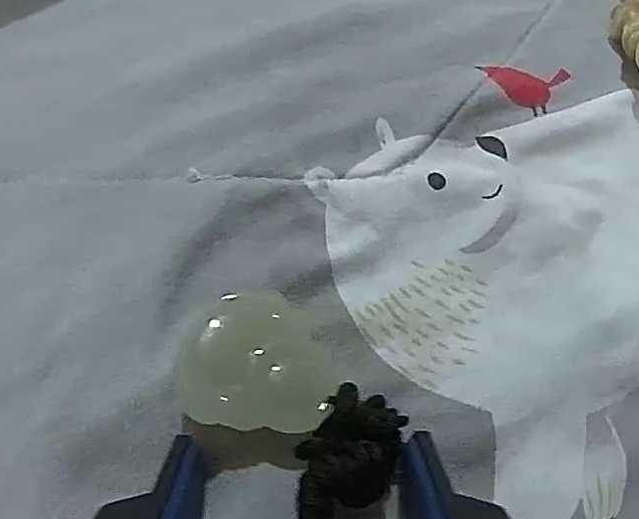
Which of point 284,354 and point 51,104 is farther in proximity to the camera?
point 51,104

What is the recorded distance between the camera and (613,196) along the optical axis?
16.1 centimetres

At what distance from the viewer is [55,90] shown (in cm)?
16.0

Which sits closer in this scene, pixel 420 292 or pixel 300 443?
pixel 300 443

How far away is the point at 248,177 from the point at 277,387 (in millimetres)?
55

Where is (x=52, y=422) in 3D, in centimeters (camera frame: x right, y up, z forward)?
(-5.9, -3.5, 12.4)

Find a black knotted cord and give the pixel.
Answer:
(350, 462)

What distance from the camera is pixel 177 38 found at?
0.561 ft

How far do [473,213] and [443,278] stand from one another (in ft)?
0.068

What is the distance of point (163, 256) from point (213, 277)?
0.013 m

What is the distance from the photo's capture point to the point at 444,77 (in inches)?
6.79

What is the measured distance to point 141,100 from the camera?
0.527 feet

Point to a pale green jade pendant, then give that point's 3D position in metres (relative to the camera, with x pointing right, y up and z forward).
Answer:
(255, 368), at (-0.013, -0.023, 0.127)

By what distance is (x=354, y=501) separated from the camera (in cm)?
12.0

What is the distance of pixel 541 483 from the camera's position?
12.7cm

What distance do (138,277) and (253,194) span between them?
1.37 inches

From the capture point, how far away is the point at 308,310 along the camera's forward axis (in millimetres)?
139

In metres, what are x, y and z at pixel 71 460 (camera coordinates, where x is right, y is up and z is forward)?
(-0.054, -0.043, 0.121)
